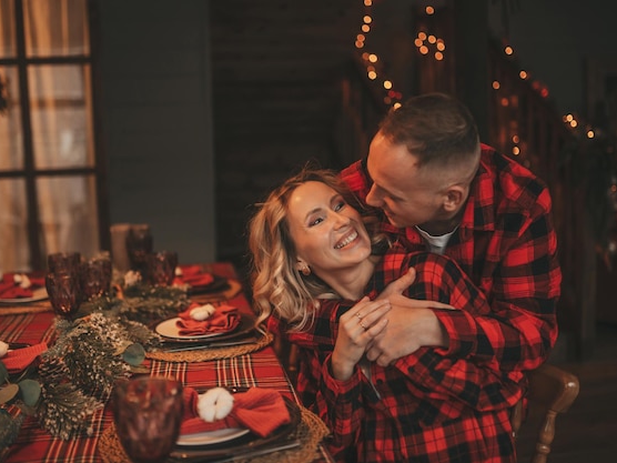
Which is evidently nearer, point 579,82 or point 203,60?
point 203,60

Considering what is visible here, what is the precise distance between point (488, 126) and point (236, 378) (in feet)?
7.77

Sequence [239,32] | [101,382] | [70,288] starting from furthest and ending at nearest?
[239,32] > [70,288] > [101,382]

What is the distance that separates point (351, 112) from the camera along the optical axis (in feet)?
23.0

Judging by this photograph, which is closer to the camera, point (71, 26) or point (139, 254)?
point (139, 254)

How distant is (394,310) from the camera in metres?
1.55

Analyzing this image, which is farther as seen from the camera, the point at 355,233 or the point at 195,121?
the point at 195,121

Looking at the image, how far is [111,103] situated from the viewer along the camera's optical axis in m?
4.91

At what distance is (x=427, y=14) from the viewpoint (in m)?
7.07

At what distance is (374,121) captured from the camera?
6919 millimetres

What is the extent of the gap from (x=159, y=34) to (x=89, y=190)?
105cm

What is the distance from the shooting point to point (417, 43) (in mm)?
7120

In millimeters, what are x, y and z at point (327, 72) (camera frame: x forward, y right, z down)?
(7433, 183, -1495)

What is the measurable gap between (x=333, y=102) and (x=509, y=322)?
633cm

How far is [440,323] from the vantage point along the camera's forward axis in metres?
1.54

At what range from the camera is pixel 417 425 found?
161cm

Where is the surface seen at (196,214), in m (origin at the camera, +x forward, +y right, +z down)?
(5.00, -0.71, -0.11)

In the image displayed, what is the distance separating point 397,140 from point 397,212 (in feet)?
0.57

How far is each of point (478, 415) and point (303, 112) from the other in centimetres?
640

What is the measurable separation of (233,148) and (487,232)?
6.34 m

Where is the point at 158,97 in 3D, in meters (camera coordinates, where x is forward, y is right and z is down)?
(4.90, -0.94, -0.84)

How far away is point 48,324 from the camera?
7.42 ft

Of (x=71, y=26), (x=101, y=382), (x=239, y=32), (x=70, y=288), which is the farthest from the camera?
(x=239, y=32)
